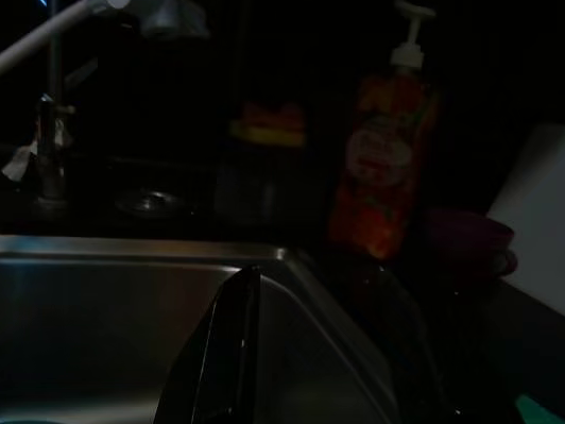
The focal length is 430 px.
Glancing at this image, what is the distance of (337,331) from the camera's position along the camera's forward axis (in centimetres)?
40.1

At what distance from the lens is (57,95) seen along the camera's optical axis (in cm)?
45.0

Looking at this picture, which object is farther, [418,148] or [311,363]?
[418,148]

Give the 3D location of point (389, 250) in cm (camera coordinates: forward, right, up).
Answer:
(50.7, 12.7, -4.5)

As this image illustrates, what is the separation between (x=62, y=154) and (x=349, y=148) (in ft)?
1.049

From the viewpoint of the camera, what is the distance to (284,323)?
460mm

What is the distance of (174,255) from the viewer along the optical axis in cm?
49.1

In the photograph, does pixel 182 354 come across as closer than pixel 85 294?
Yes

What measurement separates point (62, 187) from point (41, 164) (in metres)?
0.043

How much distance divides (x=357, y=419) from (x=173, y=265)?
0.849 ft

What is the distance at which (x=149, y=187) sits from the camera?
0.563 metres

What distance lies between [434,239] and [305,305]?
0.168m

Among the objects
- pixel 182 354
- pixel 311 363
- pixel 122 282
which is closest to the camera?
pixel 182 354

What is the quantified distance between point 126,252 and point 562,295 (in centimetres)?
48.4

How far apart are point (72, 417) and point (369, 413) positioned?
0.346 m

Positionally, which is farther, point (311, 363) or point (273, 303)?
point (273, 303)

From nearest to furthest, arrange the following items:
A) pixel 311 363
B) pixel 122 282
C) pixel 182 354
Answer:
pixel 182 354 → pixel 311 363 → pixel 122 282

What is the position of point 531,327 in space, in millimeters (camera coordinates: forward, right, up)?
(417, 246, -114)

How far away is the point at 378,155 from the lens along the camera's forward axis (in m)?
0.487

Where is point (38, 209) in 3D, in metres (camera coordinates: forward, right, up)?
(0.472, -0.270, 0.002)

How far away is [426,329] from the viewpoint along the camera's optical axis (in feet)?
0.252

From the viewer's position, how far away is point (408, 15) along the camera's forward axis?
46.5cm

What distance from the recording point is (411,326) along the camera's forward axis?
0.080 m
